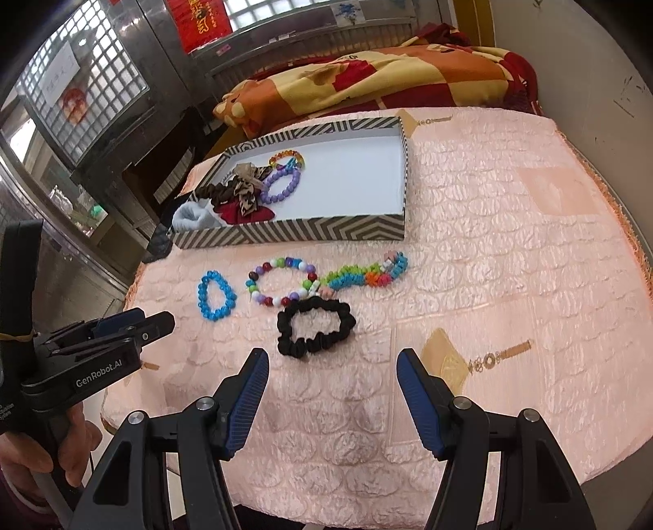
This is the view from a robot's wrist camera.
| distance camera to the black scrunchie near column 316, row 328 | 0.22m |
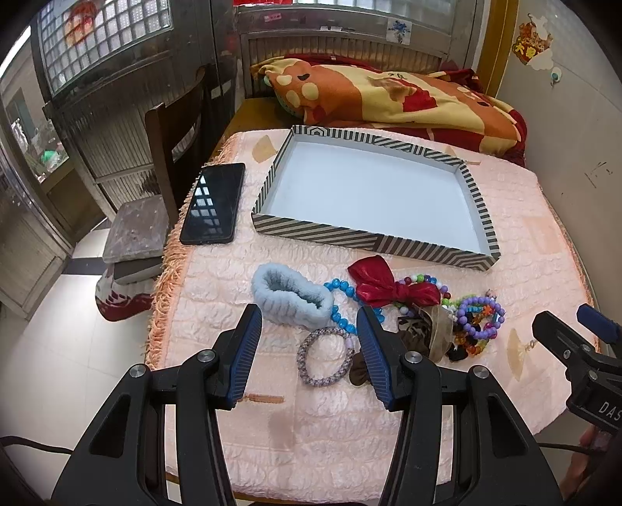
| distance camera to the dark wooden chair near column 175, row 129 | 0.36m |
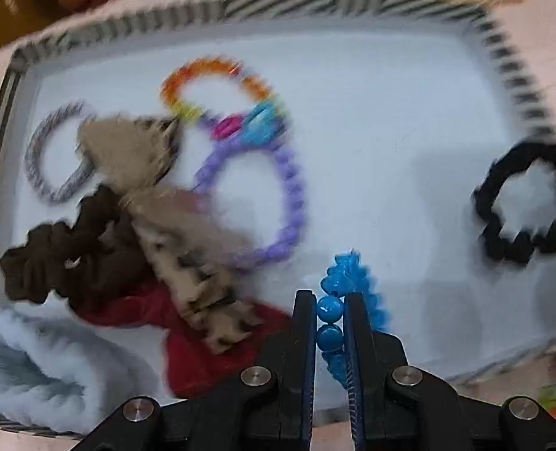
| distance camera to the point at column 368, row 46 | 0.23m |
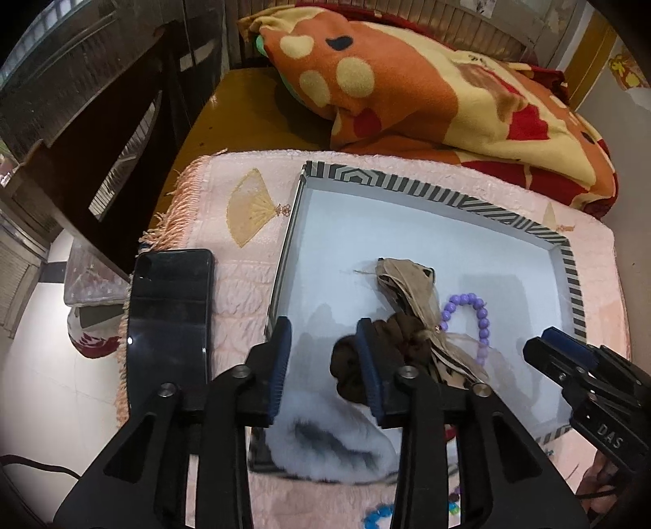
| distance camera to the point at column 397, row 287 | 0.16m |
